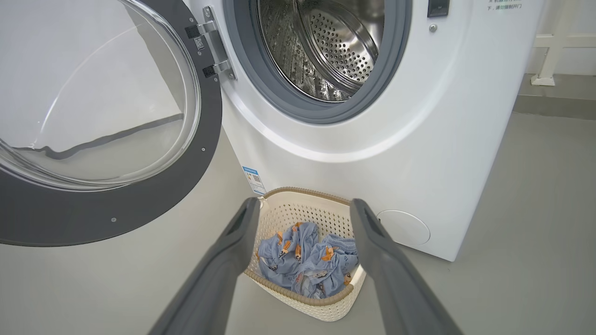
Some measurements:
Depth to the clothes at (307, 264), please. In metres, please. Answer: From where the picture was taken, the clothes at (307, 264) is about 0.42 metres away.
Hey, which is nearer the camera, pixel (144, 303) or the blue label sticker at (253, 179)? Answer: In the depth comparison of pixel (144, 303) and the blue label sticker at (253, 179), the closer one is pixel (144, 303).
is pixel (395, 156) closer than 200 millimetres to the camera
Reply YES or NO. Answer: NO
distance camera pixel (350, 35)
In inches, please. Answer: The depth of pixel (350, 35) is 23 inches.
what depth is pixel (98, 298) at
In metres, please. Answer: The range from the camera to pixel (98, 298) is 0.56 metres.
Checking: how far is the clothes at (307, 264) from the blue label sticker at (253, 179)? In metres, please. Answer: distance from the clothes at (307, 264) to the blue label sticker at (253, 179) is roughly 0.36 metres
